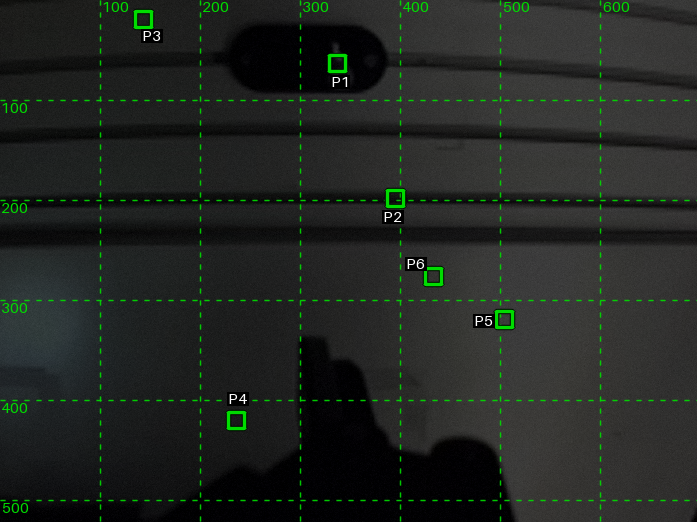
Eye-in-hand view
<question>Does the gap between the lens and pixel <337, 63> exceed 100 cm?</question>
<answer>Nope.</answer>
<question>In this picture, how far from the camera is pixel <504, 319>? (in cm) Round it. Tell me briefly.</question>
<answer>The depth is 57 cm.</answer>
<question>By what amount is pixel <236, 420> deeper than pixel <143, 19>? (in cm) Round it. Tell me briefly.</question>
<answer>13 cm, approximately.</answer>
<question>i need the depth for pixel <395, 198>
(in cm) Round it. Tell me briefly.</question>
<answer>Around 53 cm.</answer>
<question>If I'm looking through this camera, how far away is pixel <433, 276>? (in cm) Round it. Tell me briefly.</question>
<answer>Estimated at 55 cm.</answer>
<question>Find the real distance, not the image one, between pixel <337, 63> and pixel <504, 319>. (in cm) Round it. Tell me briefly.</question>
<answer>Straight line: 25 cm.</answer>
